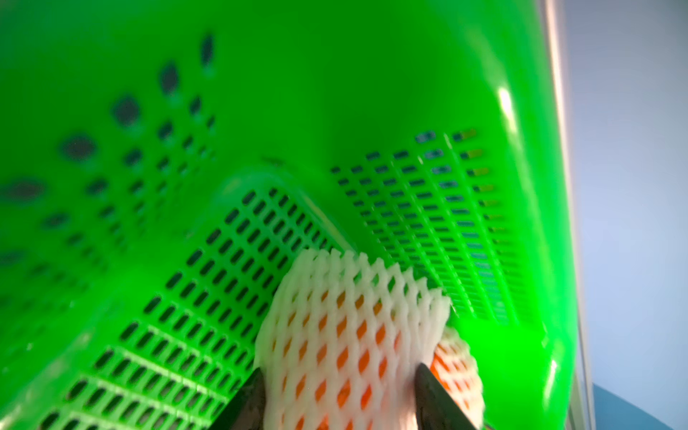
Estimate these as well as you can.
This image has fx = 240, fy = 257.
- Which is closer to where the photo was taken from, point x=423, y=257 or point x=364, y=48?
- Point x=364, y=48
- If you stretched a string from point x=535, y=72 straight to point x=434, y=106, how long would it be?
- 2.5 cm
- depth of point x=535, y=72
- 6.4 cm
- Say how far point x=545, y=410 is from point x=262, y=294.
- 18.1 cm
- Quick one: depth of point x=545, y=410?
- 14.5 cm
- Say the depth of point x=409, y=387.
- 8.3 cm
